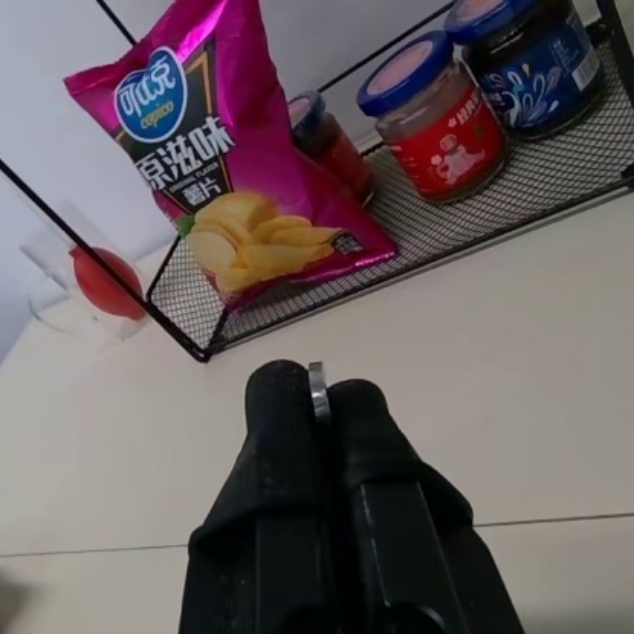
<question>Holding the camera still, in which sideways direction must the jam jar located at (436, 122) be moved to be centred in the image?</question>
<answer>Left.</answer>
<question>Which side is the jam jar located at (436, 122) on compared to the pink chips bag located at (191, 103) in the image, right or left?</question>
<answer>Right.</answer>
